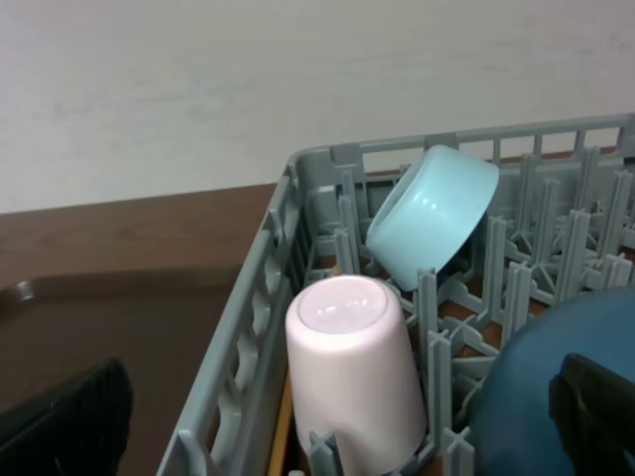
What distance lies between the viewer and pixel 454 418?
246 mm

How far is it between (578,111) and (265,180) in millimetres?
436

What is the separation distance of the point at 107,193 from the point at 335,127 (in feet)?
1.188

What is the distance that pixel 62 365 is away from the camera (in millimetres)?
363

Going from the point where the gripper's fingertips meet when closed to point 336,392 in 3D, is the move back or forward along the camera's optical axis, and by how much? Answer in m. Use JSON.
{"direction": "forward", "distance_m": 0.100}

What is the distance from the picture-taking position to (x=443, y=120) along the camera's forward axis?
22.28 inches

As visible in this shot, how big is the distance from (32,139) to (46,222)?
12.2 centimetres

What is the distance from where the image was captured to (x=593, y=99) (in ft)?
1.764

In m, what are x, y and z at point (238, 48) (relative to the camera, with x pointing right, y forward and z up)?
(-0.099, 0.545, 0.241)

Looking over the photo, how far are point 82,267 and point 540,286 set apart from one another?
48.3 centimetres

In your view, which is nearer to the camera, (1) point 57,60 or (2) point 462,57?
(2) point 462,57

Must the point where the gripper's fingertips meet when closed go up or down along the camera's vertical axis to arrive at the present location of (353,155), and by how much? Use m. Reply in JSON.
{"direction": "up", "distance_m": 0.118}

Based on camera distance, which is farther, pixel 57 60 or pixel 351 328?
pixel 57 60

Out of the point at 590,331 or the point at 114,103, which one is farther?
the point at 114,103

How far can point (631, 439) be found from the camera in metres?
0.070

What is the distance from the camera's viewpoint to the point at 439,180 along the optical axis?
28.4 cm

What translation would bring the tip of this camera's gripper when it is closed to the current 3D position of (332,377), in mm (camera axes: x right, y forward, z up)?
(3, 98, -28)

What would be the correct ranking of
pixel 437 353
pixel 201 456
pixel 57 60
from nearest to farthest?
1. pixel 201 456
2. pixel 437 353
3. pixel 57 60

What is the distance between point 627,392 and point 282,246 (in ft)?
0.890

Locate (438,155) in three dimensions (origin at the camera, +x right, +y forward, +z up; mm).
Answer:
(86, 302, 59)

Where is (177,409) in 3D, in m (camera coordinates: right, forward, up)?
(-0.097, 0.304, -0.120)

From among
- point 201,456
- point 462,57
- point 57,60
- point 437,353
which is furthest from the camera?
point 57,60

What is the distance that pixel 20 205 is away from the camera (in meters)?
0.687

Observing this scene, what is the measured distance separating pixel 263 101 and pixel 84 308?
33.1 cm

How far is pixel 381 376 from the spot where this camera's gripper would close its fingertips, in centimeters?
10.7

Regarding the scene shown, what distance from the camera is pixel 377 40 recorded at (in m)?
0.526

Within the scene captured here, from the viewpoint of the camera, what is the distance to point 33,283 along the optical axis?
467 mm
